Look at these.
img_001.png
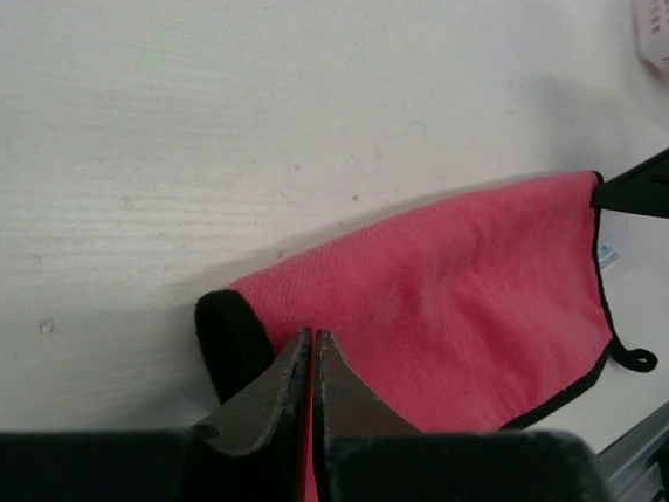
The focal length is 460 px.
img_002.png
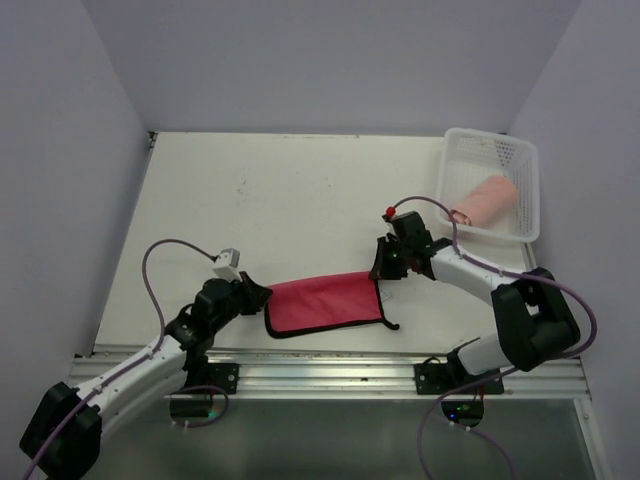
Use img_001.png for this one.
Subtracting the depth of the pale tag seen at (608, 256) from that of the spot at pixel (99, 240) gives -8.4 in.
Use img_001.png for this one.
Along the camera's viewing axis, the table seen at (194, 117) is 6.8 in out.
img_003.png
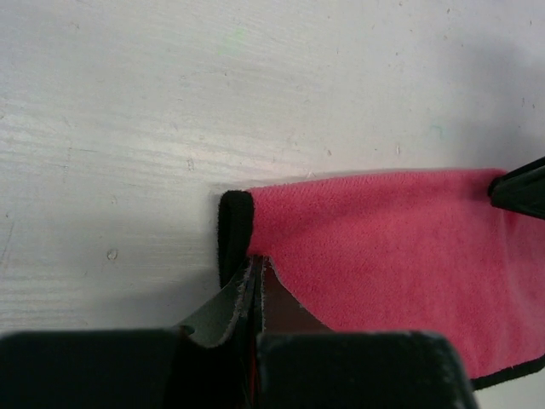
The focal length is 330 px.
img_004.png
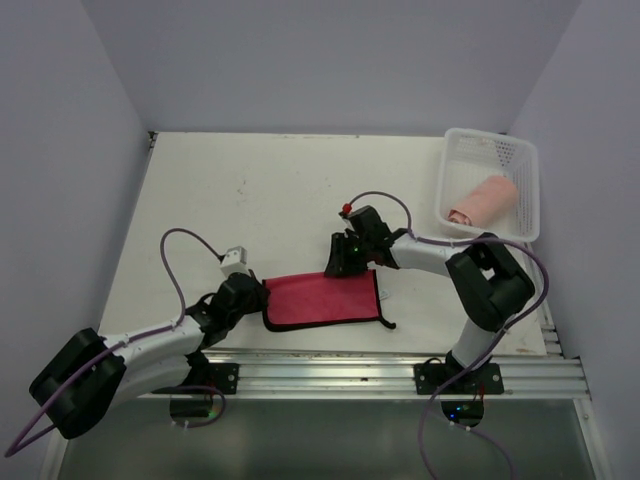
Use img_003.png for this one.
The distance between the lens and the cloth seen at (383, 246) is 7.3 in.
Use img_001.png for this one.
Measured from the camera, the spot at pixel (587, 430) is 12.3 in away.
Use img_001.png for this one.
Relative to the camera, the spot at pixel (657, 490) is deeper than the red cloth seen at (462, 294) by 5.0 in.
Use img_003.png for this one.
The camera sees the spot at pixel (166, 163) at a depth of 5.4 in.
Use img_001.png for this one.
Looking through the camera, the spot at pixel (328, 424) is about 3.0 in away.
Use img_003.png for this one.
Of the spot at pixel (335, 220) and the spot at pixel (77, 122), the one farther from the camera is the spot at pixel (335, 220).
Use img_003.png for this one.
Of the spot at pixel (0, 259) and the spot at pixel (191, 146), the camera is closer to the spot at pixel (0, 259).
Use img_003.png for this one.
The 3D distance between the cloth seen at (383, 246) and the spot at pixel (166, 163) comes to 4.8 in.
